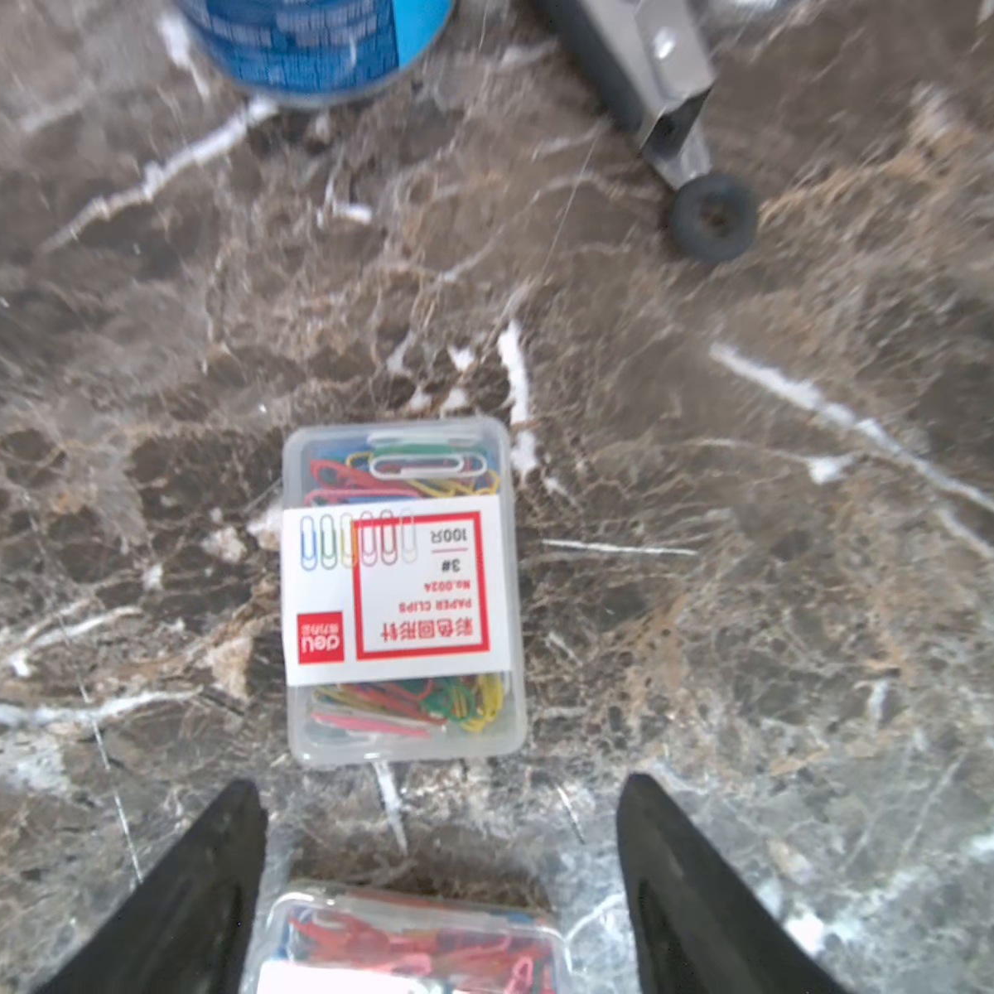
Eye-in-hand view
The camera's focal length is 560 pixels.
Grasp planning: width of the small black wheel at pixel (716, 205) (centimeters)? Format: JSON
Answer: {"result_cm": 2}
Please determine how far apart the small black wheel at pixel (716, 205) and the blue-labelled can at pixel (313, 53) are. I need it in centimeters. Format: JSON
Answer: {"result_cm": 11}
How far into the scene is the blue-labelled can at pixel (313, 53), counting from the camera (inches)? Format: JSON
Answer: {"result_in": 6}
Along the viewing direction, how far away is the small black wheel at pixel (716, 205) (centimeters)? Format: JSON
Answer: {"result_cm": 15}
